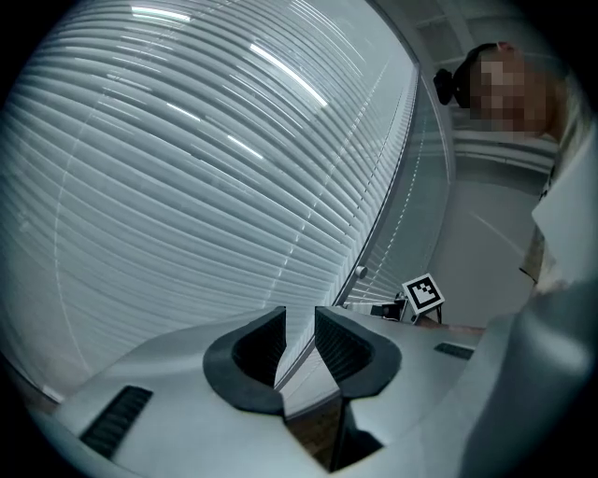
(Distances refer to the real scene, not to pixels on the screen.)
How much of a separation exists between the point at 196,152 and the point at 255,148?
3.00 inches

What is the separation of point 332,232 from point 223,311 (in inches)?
9.72

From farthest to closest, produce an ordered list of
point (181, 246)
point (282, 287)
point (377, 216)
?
1. point (377, 216)
2. point (282, 287)
3. point (181, 246)

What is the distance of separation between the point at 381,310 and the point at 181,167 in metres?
0.396

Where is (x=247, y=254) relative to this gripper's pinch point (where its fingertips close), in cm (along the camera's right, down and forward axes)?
(-8.8, -3.0, 9.4)

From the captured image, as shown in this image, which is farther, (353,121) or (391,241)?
(391,241)

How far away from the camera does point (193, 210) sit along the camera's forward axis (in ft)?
0.495

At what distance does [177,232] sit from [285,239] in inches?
6.20

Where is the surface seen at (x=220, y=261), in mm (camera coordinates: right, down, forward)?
(-115, 33, 185)

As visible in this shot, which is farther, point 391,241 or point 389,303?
point 391,241

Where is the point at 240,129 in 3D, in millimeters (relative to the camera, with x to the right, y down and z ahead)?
(-78, -145, 149)

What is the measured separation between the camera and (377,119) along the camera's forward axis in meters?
0.265

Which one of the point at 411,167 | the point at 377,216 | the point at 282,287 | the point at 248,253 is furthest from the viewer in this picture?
the point at 411,167

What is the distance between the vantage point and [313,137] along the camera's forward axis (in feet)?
0.672

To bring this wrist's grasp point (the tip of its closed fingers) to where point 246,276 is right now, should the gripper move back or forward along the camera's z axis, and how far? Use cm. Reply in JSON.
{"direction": "forward", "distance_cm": 10.2}

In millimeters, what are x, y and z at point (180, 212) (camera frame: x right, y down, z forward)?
(-148, -33, 143)

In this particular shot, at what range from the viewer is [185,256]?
158 millimetres

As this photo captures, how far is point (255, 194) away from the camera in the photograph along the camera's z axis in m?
0.187

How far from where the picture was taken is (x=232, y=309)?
8.36 inches

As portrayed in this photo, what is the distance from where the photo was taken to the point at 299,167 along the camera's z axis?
20.9 cm

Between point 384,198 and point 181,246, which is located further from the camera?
point 384,198

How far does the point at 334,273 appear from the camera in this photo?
31.6cm

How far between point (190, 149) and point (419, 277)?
0.429 m

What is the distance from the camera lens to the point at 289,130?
18.2 cm

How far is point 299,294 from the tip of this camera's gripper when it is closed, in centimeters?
18.1

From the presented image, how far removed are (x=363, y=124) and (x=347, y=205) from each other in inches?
7.66

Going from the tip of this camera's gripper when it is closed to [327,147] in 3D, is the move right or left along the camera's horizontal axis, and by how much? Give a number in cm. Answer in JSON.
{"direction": "right", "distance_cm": 4.1}
